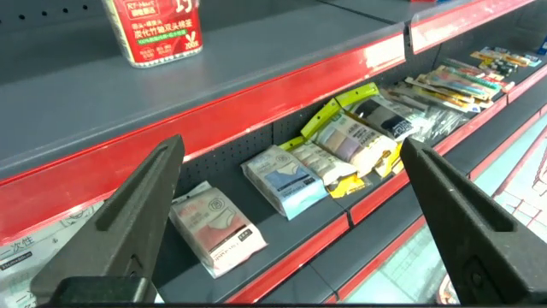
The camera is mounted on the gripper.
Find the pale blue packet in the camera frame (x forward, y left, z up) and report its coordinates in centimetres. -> (68.3, -4.1, -5.9)
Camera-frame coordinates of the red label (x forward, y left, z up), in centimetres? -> (28.3, 11.0, 13.8)
